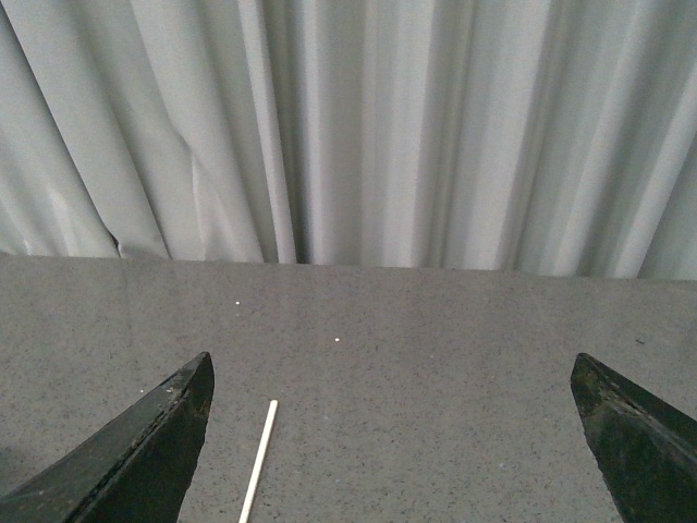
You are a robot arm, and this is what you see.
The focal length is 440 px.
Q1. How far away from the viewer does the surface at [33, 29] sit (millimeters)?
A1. The surface at [33, 29] sits about 502 mm away.

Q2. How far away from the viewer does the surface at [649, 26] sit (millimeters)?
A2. The surface at [649, 26] sits about 506 mm away.

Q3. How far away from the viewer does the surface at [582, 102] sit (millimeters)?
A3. The surface at [582, 102] sits about 574 mm away.

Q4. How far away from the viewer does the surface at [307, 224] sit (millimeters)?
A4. The surface at [307, 224] sits about 697 mm away.

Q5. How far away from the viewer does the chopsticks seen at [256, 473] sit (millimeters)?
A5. The chopsticks seen at [256, 473] sits about 383 mm away.

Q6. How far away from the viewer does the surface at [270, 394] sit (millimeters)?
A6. The surface at [270, 394] sits about 463 mm away.

